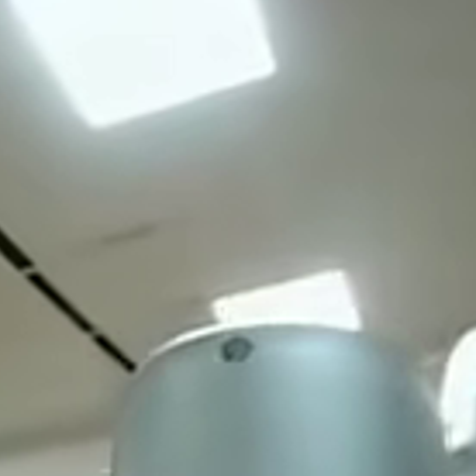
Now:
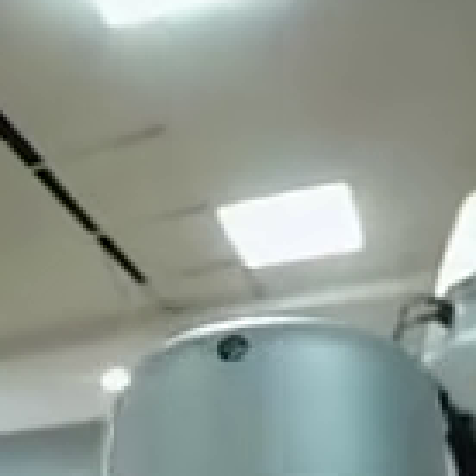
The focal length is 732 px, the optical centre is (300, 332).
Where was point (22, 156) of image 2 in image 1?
[11, 260]
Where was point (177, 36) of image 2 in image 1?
[160, 133]
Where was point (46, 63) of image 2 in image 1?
[30, 166]
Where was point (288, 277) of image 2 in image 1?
hidden
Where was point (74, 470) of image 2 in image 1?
out of view
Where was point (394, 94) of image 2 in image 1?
[384, 179]
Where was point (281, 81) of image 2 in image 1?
[268, 172]
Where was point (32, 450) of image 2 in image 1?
out of view
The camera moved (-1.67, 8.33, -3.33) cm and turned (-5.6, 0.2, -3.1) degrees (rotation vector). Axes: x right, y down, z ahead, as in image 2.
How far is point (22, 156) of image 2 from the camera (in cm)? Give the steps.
Same point in image 1: (11, 260)
Lens distortion: too large to triangulate
Depth: about 267.8 cm
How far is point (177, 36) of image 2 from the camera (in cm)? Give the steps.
Same point in image 1: (160, 133)
Lens distortion: too large to triangulate
Depth: about 224.6 cm
